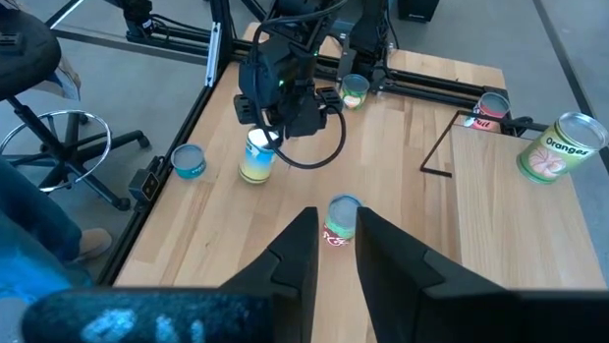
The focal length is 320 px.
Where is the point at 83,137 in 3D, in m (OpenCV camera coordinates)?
(-1.139, -0.178, 1.601)

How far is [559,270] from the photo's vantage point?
438 millimetres

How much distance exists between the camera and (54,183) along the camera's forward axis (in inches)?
55.20

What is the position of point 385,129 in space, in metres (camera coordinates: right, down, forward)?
(0.193, -0.101, 0.759)

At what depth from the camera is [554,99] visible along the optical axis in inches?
82.71

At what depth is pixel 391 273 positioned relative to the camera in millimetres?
73

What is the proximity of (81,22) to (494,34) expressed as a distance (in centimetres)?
311.1

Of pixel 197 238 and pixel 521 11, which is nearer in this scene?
pixel 197 238

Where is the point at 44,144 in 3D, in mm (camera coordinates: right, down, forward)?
(-1152, -118, 1368)

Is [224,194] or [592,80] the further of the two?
[592,80]

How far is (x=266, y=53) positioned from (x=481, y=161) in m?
0.40

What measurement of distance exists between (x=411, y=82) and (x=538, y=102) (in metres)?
1.76

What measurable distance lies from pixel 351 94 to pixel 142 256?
55.2 cm

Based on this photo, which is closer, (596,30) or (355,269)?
(355,269)

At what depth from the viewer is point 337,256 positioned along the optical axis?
579mm

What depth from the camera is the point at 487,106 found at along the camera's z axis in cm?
72.9

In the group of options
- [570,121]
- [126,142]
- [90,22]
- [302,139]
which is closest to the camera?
[570,121]

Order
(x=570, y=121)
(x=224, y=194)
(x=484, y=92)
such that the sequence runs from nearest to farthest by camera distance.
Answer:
(x=570, y=121) → (x=224, y=194) → (x=484, y=92)

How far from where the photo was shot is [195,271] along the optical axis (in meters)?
0.54

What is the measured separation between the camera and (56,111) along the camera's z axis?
4.991 ft

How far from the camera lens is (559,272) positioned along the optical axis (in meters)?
0.44

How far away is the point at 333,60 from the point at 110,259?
688 mm

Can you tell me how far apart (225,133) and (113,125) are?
4.371 ft
